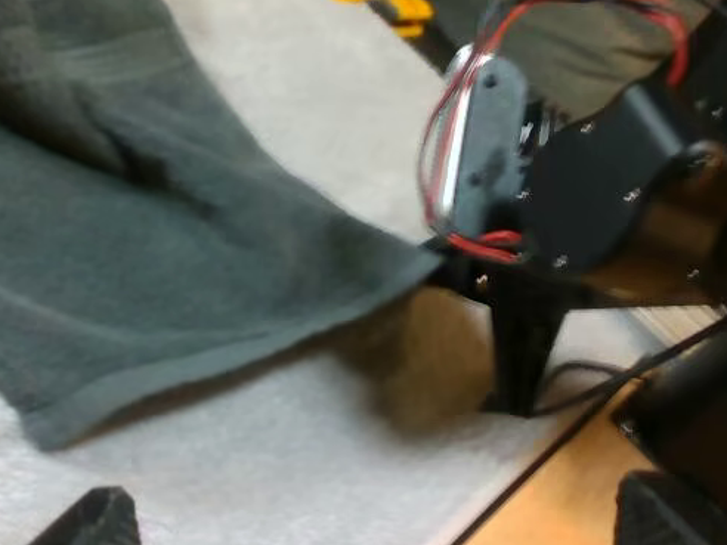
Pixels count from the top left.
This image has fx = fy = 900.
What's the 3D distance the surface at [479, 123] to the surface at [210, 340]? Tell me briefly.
Roughly 14.3 centimeters.
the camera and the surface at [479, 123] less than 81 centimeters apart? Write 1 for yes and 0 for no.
1
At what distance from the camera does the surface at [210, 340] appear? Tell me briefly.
38.2 centimeters, roughly.
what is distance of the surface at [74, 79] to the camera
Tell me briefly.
44.8 centimeters from the camera.
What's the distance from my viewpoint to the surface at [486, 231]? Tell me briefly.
Approximately 35.2 centimeters.
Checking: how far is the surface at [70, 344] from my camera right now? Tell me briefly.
About 35.0 centimeters.
